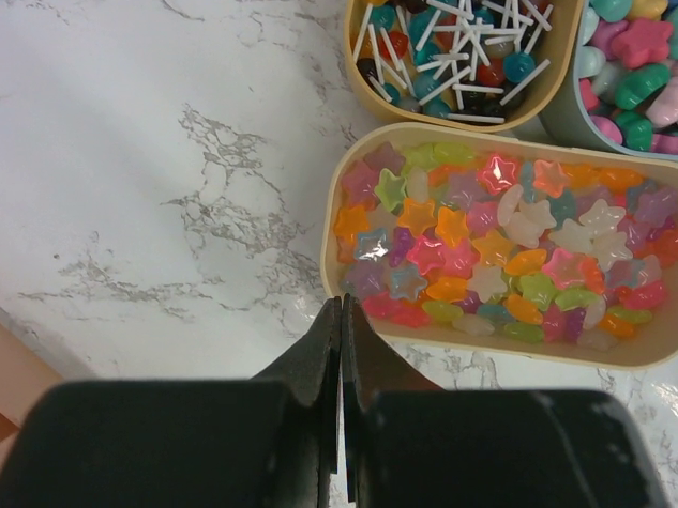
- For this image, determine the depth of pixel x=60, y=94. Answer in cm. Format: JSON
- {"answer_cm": 23.2}
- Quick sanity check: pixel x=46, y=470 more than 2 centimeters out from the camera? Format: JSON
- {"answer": true}
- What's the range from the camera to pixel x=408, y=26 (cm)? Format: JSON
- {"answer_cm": 20.8}
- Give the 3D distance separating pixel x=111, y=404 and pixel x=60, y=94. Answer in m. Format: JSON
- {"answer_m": 0.260}
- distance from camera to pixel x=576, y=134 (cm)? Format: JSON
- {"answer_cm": 20.3}
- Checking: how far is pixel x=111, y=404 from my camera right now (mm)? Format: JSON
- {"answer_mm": 33}
